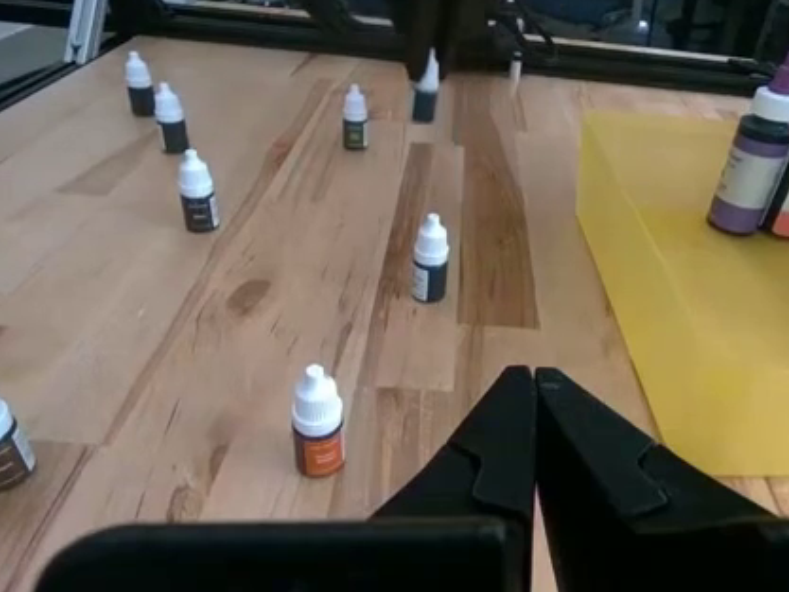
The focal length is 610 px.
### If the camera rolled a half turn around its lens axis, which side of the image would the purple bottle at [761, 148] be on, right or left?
left

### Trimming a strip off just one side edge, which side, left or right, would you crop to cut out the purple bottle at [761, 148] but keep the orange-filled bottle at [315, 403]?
right

